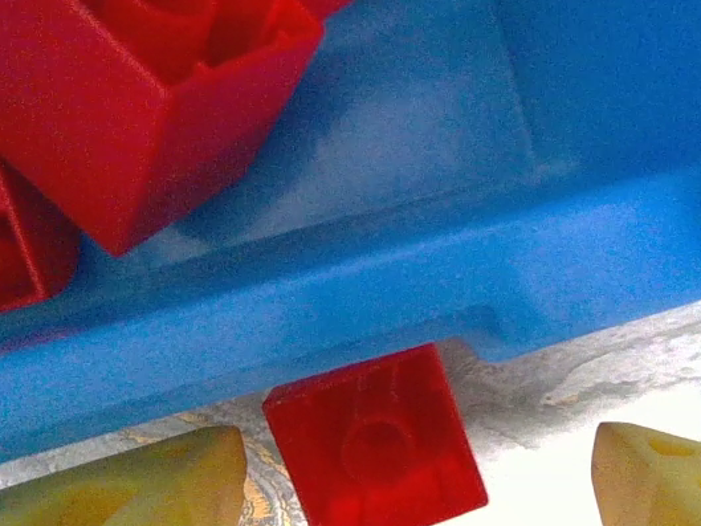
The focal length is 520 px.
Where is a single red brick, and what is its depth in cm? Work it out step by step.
Location: (374, 449)
Opposite edges: (292, 479), (460, 417)
Span in pixels = sqrt((460 - 292)**2 + (479 - 417)**2) = 179 px
Actual span ~ 3.1 cm
Depth = focal length * actual span / span in pixels = 520 * 3.1 / 179 = 9.0 cm
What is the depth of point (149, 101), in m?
0.060
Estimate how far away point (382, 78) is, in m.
0.106
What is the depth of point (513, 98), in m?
0.108
